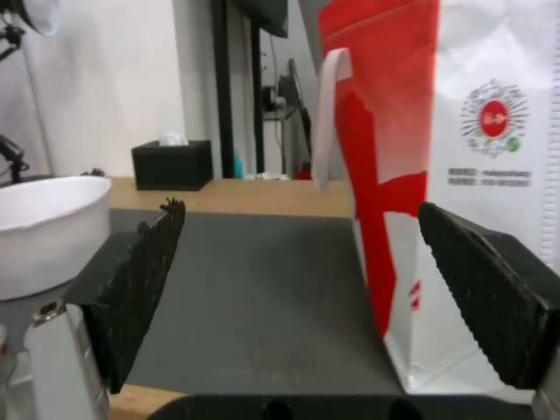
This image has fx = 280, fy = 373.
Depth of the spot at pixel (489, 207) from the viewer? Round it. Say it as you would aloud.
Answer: Nine inches
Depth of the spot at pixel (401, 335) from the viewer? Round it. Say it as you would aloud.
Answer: Eleven inches
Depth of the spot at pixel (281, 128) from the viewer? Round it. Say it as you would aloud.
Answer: Eighty-one inches
